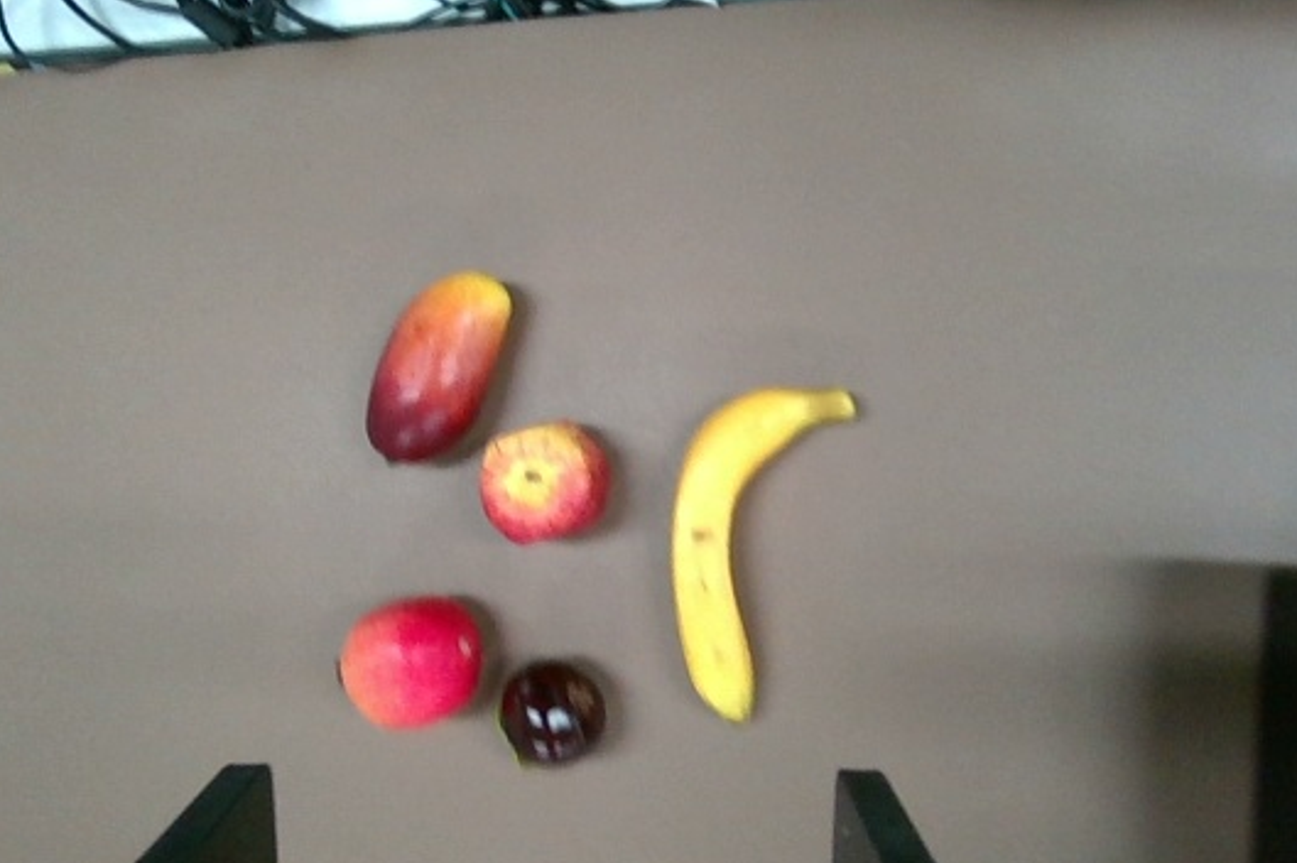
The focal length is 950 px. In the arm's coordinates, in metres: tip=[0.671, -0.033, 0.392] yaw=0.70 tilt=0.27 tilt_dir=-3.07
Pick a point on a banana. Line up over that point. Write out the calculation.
Banana: at (756, 425)
Spot straight below the gripper: (741, 613)
Error right in the picture: about 0.012 m
Error up in the picture: about 0.102 m
Picture right, in the arm's axes = (cos(yaw), sin(yaw)) = (cos(0.70), sin(0.70)) = (0.765, 0.644)
Picture up, in the arm's axes = (-sin(yaw), cos(yaw)) = (-0.644, 0.765)
Move = error right * picture right + error up * picture up = 0.012 * (0.765, 0.644) + 0.102 * (-0.644, 0.765) = (-0.057, 0.086) m
Target = tip + move = (0.671, -0.033) + (-0.057, 0.086) = (0.614, 0.053) m
Length of the move = sqrt((-0.057)^2 + 0.086^2) = 0.103 m
Lined up before the move (within 0.02 m)? 0.103 >= 0.02, so no
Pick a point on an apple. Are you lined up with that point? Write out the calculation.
Apple: at (547, 471)
Spot straight below the gripper: (741, 613)
Error right in the picture: about -0.098 m
Error up in the picture: about 0.080 m
Picture right, in the arm's axes = (cos(yaw), sin(yaw)) = (cos(0.70), sin(0.70)) = (0.765, 0.644)
Picture up, in the arm's axes = (-sin(yaw), cos(yaw)) = (-0.644, 0.765)
Move = error right * picture right + error up * picture up = -0.098 * (0.765, 0.644) + 0.080 * (-0.644, 0.765) = (-0.126, -0.002) m
Target = tip + move = (0.671, -0.033) + (-0.126, -0.002) = (0.545, -0.035) m
Length of the move = sqrt((-0.126)^2 + (-0.002)^2) = 0.126 m
Lined up (within 0.02 m)? 0.126 >= 0.02, so no
